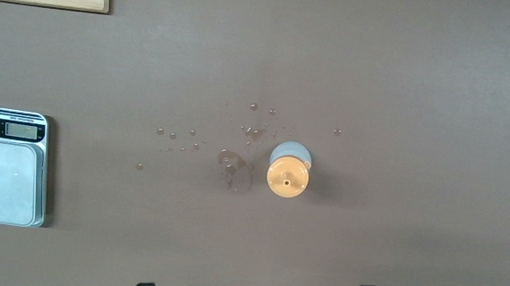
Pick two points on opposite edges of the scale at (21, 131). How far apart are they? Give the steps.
Actual size ≈ 19.9 cm
Opposite edges: (21, 111), (21, 226)
Apparent size = 226 − 111 = 115 px
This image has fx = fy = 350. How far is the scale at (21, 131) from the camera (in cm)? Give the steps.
Distance = focal length × actual size / apparent size = 350 × 19.9 / 115 = 60.6 cm
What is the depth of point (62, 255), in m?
0.64
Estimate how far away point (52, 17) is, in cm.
57.8
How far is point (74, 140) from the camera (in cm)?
60.7
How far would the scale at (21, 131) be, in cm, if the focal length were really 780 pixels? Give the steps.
Distance = focal length × actual size / apparent size = 780 × 19.9 / 115 = 135.0 cm
